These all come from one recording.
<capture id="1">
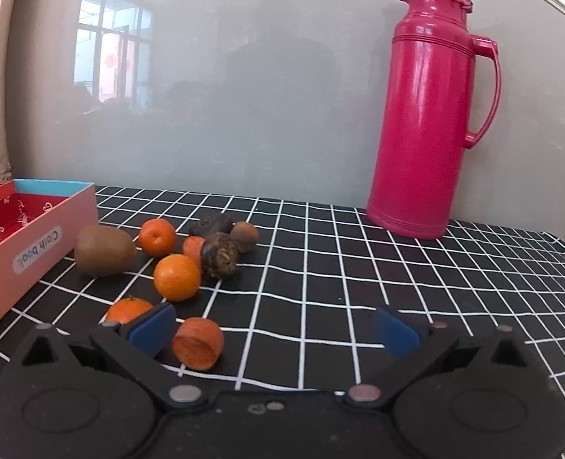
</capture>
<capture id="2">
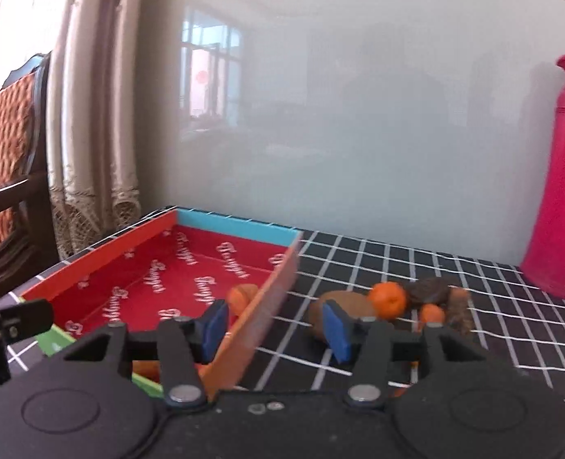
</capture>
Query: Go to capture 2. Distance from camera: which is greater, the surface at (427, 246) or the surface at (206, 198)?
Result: the surface at (206, 198)
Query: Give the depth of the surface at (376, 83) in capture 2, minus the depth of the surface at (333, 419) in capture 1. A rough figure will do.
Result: 15 in
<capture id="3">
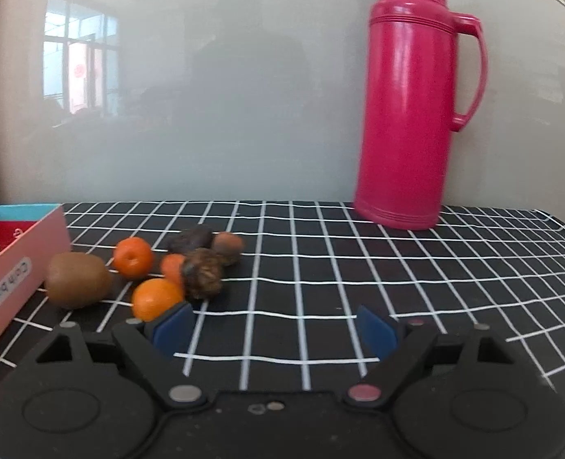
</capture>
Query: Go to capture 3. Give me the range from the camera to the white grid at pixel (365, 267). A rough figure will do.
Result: 12 in
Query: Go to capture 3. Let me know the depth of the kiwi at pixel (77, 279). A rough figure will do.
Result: 8 in
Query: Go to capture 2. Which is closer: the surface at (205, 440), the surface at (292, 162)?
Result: the surface at (205, 440)
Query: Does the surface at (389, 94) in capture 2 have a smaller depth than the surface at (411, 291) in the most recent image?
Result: no
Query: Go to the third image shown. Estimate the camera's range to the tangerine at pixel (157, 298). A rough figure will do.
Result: 8 in
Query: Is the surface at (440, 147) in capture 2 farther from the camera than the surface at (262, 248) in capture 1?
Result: yes
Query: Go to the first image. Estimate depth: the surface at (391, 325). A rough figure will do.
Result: 4 in
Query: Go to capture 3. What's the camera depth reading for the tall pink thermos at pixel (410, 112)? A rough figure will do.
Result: 13 in
